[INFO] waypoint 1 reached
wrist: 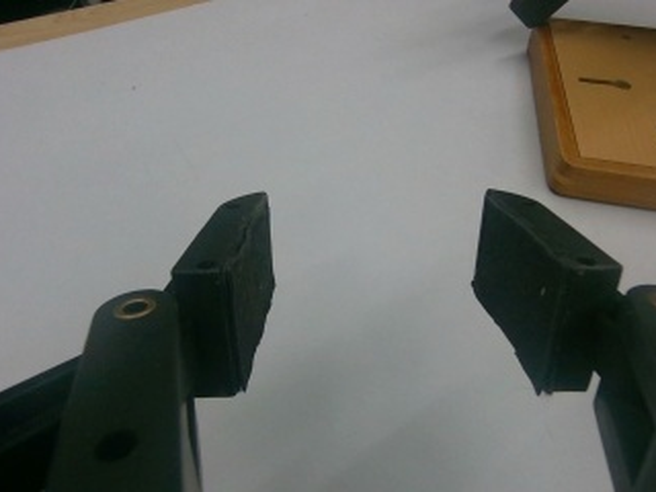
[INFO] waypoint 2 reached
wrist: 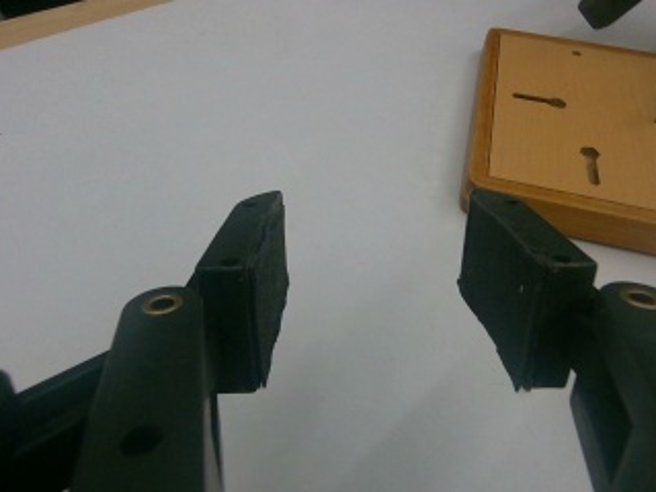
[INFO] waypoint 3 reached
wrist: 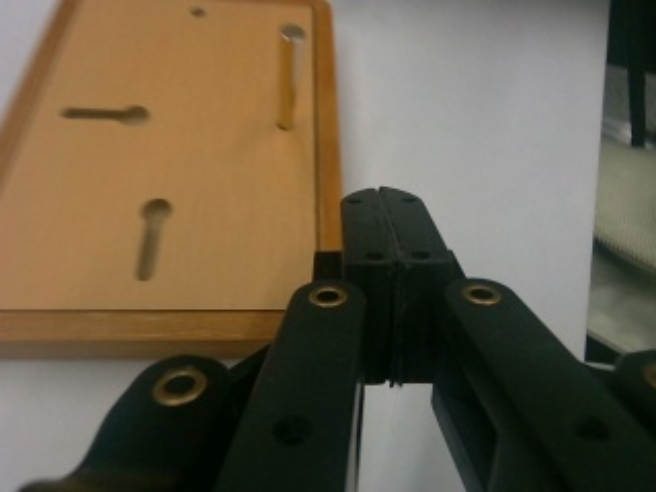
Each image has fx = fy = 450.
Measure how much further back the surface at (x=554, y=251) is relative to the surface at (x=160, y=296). 4.3 cm
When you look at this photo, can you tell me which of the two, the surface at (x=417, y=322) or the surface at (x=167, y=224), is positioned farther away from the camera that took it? the surface at (x=167, y=224)
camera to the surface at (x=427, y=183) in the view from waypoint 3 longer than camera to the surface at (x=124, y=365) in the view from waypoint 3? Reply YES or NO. YES
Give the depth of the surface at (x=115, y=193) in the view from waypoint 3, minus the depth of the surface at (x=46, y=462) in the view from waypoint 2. 9.0 cm
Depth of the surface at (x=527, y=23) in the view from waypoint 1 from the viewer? 30.5 cm
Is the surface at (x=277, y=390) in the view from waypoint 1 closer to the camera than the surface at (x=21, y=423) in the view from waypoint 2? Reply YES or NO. NO
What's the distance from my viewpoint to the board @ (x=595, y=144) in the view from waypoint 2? 23.0 cm
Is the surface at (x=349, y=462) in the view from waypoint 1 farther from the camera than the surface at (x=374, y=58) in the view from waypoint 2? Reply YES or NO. NO
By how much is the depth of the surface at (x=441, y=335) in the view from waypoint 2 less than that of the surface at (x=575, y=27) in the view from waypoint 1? 12.8 cm
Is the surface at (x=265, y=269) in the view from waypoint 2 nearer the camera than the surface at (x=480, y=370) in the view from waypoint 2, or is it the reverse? the surface at (x=265, y=269) in the view from waypoint 2
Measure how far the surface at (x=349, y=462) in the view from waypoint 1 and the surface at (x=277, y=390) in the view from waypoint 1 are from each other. 3.5 cm
